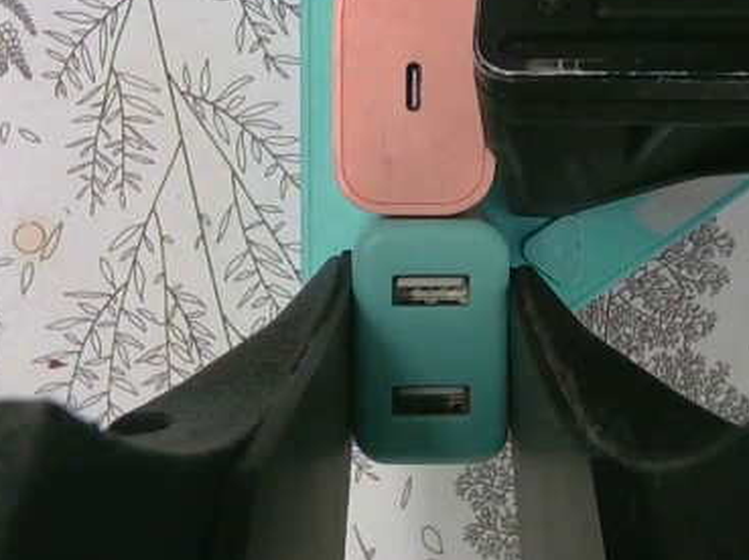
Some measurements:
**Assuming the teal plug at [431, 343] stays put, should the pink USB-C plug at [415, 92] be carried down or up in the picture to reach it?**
Down.

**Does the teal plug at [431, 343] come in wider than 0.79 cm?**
Yes.

